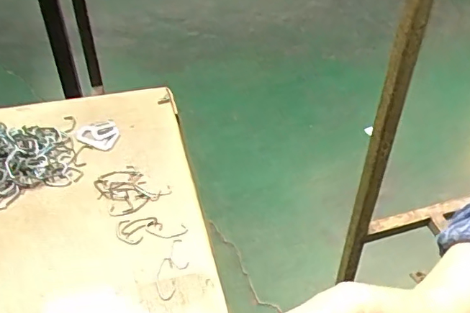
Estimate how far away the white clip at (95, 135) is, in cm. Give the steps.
Opposite edges: (75, 135), (120, 135)
Physical size ~ 4.8 cm
Apparent size = 120 - 75 = 45 px
Focal length ~ 500 px
Distance = focal length * physical size / apparent size = 500 * 4.8 / 45 = 53.3 cm
